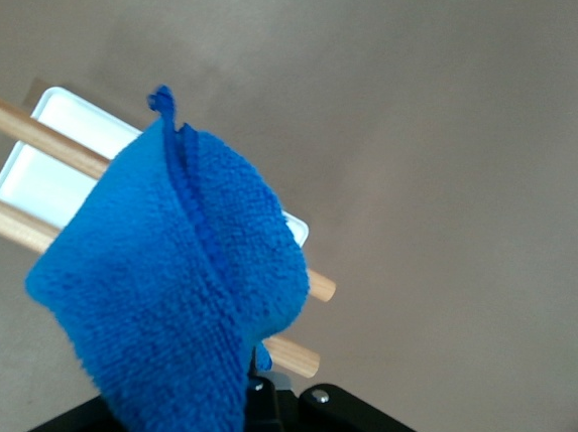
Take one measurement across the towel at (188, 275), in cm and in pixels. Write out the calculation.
Physical size ≈ 7.6 cm
Opposite edges: (105, 399), (258, 174)
Size in pixels = √((258 - 105)² + (399 - 174)²) = 272 px
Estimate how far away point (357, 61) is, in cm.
34.1
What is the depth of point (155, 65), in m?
0.313
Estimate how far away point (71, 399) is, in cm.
32.9
